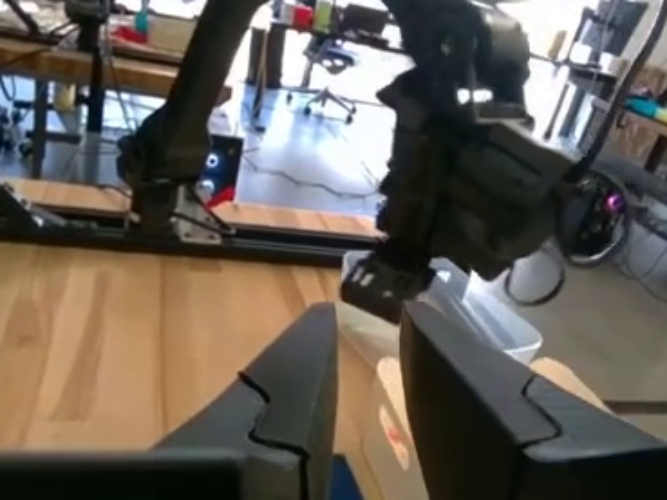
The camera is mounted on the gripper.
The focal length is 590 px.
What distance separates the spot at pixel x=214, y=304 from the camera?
0.652 m
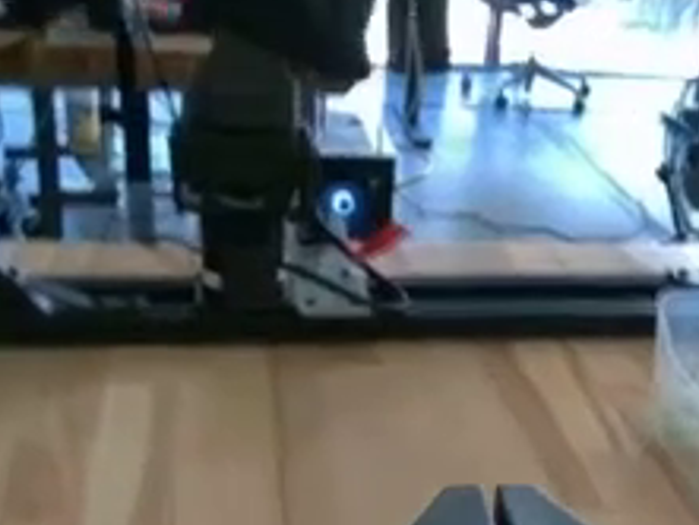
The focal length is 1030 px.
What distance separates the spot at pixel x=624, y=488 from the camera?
0.538 m
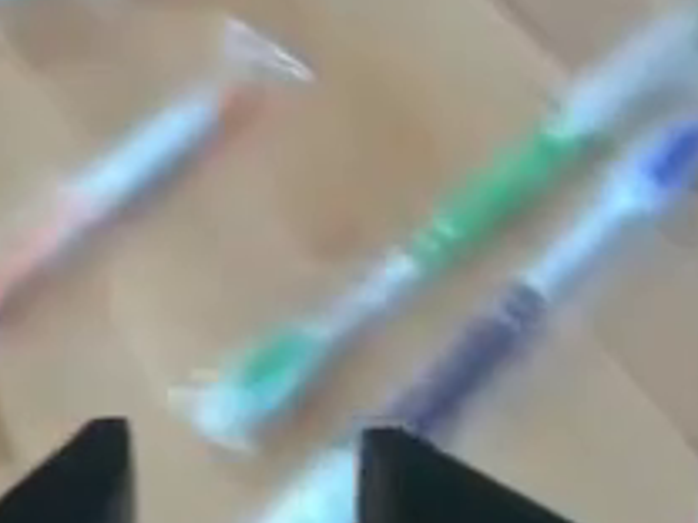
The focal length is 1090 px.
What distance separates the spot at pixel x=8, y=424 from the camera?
0.255 m
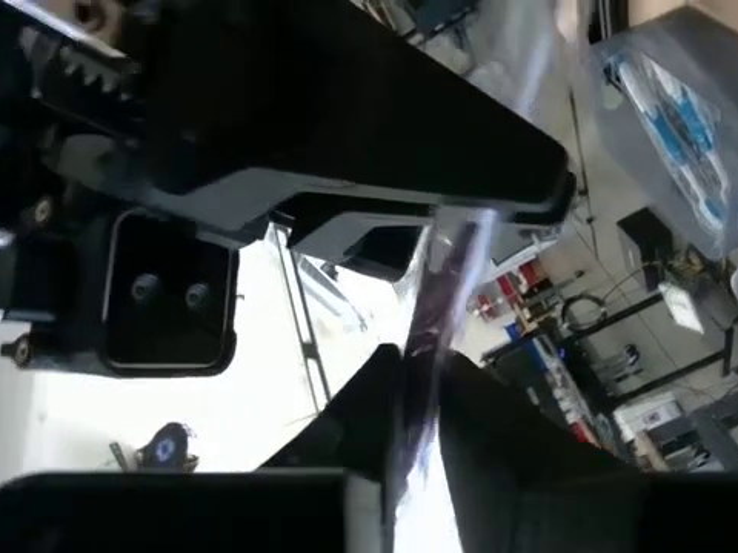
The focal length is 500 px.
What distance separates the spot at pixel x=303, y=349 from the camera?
3.527 m
